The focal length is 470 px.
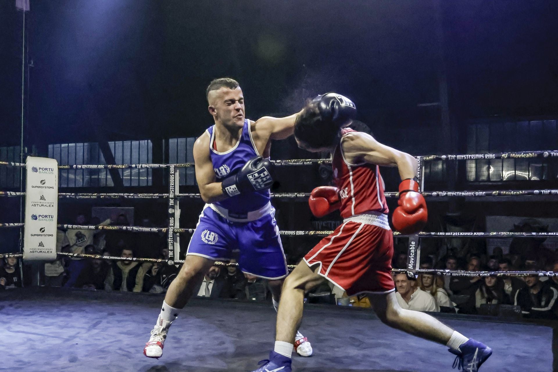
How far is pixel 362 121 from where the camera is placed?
768 centimetres

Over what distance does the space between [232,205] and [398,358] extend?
37.3 inches

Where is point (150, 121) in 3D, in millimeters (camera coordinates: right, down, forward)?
(-2358, -1178, 8656)

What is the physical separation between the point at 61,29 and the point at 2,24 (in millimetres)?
1089

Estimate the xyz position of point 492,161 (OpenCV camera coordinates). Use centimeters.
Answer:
(320, -37, 708)

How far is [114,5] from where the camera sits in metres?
7.34

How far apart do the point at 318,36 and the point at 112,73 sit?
366 centimetres

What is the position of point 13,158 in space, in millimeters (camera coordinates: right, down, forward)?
(-5651, -585, 10070)

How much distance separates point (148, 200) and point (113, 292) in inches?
209

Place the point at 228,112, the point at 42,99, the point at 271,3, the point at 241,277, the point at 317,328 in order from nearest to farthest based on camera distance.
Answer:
the point at 228,112 → the point at 317,328 → the point at 241,277 → the point at 271,3 → the point at 42,99

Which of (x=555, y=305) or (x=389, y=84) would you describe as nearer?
(x=555, y=305)

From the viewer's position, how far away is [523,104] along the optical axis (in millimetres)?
6789

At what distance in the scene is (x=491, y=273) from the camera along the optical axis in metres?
2.56

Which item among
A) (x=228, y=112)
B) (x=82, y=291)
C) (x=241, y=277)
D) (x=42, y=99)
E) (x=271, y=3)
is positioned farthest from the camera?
(x=42, y=99)

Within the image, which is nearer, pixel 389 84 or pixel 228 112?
pixel 228 112

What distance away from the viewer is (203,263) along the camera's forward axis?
6.63 ft

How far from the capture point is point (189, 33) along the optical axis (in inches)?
290

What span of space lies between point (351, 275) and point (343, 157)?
0.40 meters

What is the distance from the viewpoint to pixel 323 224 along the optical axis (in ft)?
22.5

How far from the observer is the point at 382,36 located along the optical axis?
6.61 metres

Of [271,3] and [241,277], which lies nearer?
[241,277]

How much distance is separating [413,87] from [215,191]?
19.0 ft

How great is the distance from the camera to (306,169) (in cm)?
755
